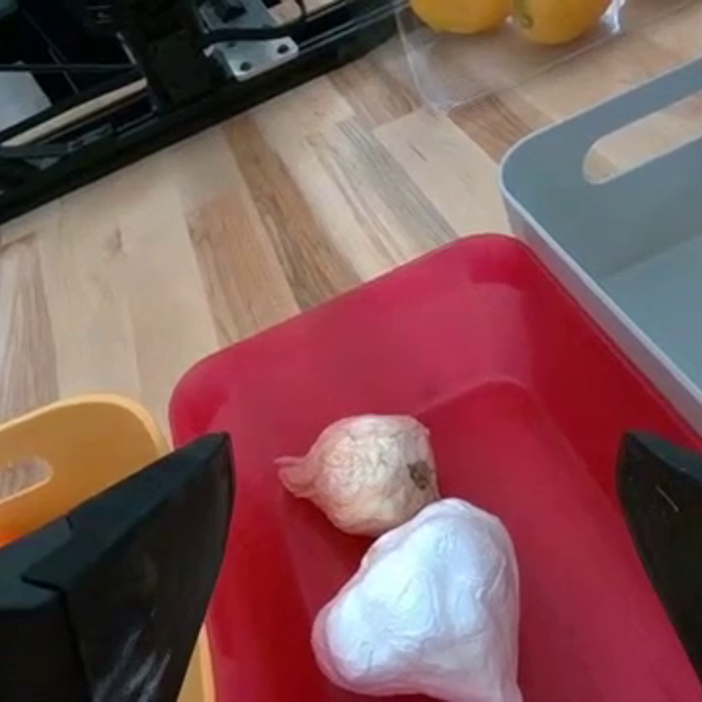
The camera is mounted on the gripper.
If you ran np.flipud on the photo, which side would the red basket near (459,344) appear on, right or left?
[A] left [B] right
B
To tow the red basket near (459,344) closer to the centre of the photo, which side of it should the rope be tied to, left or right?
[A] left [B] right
A
